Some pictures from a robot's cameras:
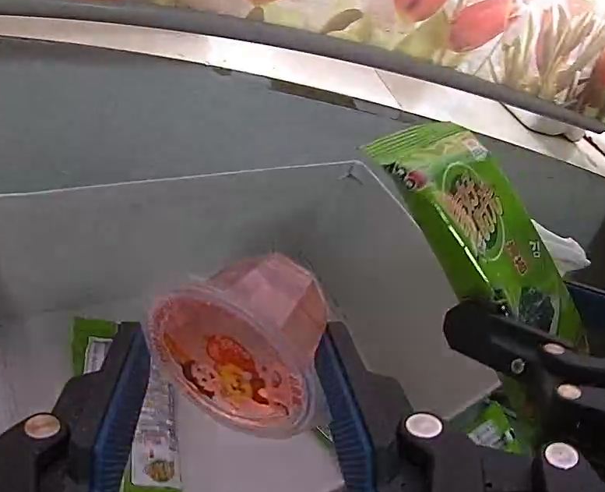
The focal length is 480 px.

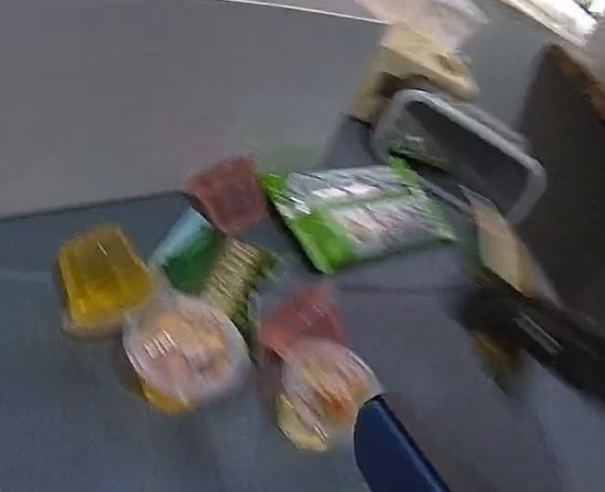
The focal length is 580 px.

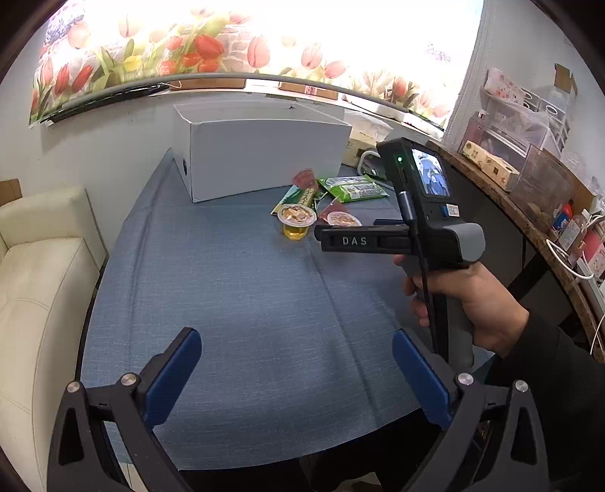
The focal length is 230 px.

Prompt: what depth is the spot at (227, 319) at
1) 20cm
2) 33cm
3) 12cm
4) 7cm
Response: 1)

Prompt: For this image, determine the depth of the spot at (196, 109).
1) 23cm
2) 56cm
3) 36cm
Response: 3)

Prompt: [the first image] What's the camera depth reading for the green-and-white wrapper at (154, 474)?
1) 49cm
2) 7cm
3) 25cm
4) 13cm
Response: 3)

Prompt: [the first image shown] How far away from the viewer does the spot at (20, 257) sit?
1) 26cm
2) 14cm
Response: 1)

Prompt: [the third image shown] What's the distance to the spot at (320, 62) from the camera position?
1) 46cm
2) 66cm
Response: 1)

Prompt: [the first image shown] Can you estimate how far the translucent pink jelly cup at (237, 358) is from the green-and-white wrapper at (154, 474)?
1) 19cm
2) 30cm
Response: 1)

